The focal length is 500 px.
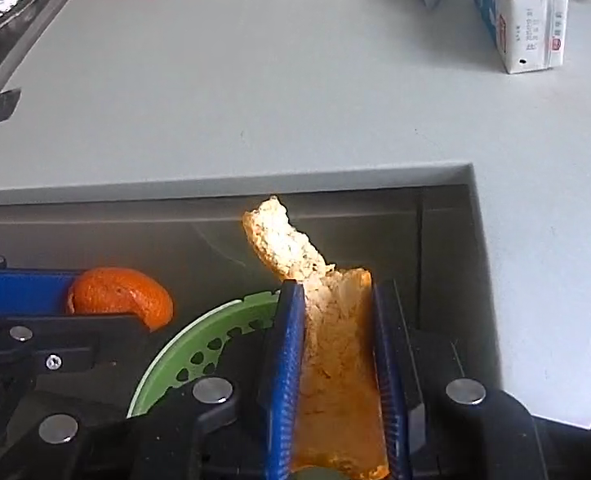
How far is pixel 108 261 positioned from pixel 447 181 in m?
0.302

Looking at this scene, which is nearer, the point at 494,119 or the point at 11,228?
the point at 494,119

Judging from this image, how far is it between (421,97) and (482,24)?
0.098 meters

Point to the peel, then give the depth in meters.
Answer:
(331, 368), 0.123 meters

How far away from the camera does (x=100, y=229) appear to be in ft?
1.280

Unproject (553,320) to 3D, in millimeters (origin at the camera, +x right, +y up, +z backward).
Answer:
(119, -41, -213)

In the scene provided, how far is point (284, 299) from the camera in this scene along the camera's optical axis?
4.56 inches

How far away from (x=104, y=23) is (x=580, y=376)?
1.642 ft

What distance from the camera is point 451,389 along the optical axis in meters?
0.082

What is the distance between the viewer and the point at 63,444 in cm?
7.0

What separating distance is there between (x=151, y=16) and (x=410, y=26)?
0.250m

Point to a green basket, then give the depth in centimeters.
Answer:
(175, 368), 42.4 centimeters

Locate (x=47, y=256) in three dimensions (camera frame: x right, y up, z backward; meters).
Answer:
(-0.238, -0.022, -0.444)

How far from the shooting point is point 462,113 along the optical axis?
11.55 inches

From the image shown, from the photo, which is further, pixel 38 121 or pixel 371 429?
pixel 38 121

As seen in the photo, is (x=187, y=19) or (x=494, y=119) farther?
(x=187, y=19)

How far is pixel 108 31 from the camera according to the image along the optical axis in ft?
1.445

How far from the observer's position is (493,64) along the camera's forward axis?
31.3 centimetres

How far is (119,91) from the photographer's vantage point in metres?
0.377
